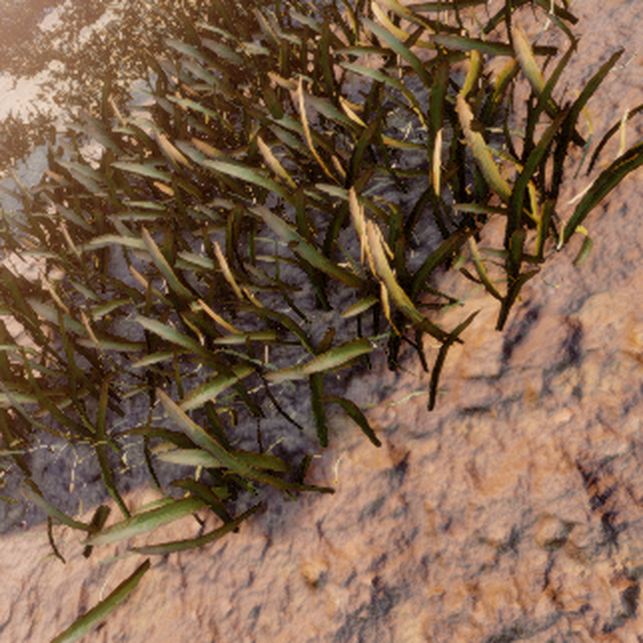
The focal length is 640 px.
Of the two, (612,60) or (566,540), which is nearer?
(566,540)

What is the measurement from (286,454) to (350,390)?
44cm

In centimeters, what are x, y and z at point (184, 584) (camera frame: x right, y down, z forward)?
(-63, 120, 300)

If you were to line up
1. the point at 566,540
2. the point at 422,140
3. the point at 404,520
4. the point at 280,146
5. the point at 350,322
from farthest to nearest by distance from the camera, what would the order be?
the point at 280,146 > the point at 422,140 > the point at 350,322 > the point at 404,520 > the point at 566,540

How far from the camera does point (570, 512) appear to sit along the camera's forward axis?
2236mm

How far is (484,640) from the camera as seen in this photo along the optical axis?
216 centimetres

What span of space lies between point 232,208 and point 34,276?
3.49 m

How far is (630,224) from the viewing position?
2.79 metres

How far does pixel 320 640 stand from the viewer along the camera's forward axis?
2.48m

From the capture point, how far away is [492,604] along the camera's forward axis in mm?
2209

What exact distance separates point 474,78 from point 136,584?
319 centimetres

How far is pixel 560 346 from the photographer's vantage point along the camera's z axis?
8.63 feet

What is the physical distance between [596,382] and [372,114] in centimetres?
289

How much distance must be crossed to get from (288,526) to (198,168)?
3.37m

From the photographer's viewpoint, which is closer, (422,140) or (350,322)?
(350,322)

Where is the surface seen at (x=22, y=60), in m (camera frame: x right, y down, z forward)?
(-6.69, -5.87, 14.00)

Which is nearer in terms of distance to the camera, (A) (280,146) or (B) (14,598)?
(B) (14,598)

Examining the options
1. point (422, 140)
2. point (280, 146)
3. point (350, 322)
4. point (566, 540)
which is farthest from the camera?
point (280, 146)

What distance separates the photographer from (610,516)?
7.09ft

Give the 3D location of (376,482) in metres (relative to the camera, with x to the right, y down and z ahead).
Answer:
(0.23, 0.67, 2.75)

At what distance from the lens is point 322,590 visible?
8.51 ft

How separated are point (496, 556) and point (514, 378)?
722mm

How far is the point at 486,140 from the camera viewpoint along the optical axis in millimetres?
2827
